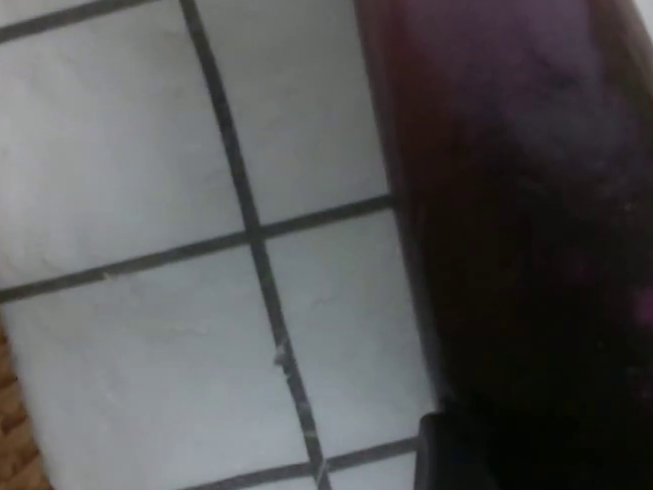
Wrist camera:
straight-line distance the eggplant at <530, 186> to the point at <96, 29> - 8 centimetres.
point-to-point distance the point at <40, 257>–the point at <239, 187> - 4 centimetres.
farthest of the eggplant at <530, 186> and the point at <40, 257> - The point at <40, 257>.
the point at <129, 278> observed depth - 15 centimetres.
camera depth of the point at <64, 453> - 15 centimetres.
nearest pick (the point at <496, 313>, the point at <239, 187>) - The point at <496, 313>.
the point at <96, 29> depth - 14 centimetres.
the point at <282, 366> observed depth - 15 centimetres.
